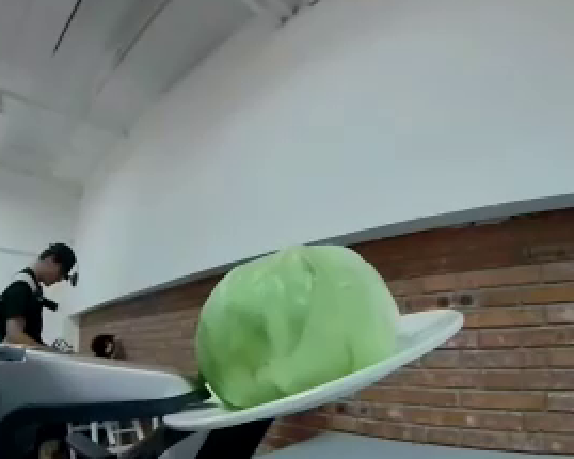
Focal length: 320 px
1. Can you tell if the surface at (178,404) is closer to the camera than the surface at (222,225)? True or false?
true
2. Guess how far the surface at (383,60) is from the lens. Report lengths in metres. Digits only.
1.10
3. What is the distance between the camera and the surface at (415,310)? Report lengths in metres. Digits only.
0.88
